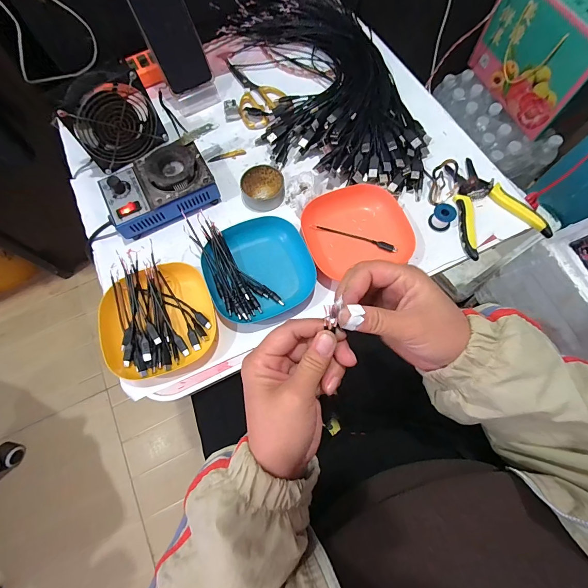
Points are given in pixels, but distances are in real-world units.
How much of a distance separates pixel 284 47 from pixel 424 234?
443 millimetres

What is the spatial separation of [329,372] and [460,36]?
971 millimetres

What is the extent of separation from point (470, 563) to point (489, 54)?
44.38 inches

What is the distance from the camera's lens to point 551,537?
0.635ft

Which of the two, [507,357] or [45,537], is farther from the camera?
[45,537]

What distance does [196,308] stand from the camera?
427 mm

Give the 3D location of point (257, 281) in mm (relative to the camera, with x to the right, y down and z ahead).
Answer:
(-50, -17, 437)

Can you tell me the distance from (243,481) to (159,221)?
14.42 inches

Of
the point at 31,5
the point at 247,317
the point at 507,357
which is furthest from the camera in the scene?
the point at 31,5

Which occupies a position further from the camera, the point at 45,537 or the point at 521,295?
the point at 45,537

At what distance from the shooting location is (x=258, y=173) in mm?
488

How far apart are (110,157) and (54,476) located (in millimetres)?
826

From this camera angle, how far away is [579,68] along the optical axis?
68.9 centimetres

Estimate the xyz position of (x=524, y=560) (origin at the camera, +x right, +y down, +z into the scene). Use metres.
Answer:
(0.134, 0.155, 0.189)

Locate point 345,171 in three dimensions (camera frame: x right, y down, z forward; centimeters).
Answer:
(7.6, -18.1, 48.0)

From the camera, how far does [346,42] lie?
0.55m

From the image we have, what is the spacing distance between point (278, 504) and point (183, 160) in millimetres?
433

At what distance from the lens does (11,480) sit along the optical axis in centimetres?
81.8

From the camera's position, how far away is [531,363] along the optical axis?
0.783 ft

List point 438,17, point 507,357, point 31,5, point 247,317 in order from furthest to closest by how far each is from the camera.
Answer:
point 438,17 → point 31,5 → point 247,317 → point 507,357

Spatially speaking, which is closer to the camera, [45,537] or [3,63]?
[3,63]

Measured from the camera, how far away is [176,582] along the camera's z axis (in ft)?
0.79

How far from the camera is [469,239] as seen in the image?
442mm
